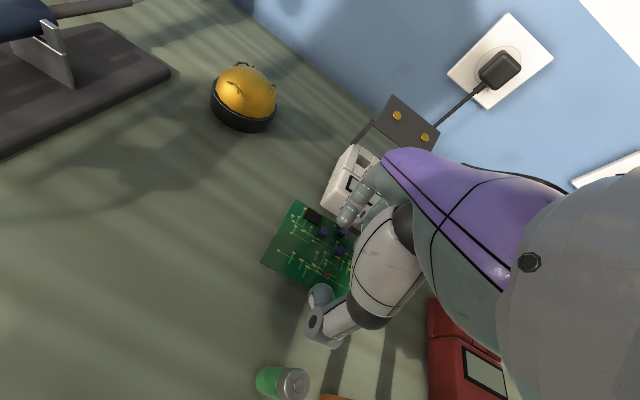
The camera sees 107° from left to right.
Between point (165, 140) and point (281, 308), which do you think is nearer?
point (281, 308)

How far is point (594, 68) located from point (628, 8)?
5.9 cm

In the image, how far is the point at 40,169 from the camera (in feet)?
0.483

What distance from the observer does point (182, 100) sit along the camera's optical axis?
8.91 inches

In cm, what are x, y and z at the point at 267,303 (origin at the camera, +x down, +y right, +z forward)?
(7.5, -3.8, 17.3)

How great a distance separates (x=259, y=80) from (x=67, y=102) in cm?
14.1

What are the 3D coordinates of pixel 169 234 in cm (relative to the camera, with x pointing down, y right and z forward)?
(2.4, -10.4, 16.4)

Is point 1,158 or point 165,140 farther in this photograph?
point 165,140

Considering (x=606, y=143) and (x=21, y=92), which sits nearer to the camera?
(x=21, y=92)

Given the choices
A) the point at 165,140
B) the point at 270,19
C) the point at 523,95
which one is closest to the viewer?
the point at 165,140

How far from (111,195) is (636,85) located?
0.566 metres

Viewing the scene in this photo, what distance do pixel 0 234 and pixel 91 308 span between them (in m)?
0.061

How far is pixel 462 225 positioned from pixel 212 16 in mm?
404

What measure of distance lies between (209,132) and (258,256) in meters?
0.126

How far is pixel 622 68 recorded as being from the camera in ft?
0.946

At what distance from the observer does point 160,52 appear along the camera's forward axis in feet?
0.797

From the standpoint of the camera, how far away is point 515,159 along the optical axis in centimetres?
40.0

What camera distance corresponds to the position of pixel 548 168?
0.394 m

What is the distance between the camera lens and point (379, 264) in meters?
0.090

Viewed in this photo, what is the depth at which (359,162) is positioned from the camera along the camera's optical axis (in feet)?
0.900

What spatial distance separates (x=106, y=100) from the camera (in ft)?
0.588

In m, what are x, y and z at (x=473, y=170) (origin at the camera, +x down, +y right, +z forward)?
(-0.010, 0.050, 0.078)

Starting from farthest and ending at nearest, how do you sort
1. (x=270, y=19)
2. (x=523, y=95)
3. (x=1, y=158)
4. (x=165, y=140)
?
(x=270, y=19) → (x=523, y=95) → (x=165, y=140) → (x=1, y=158)
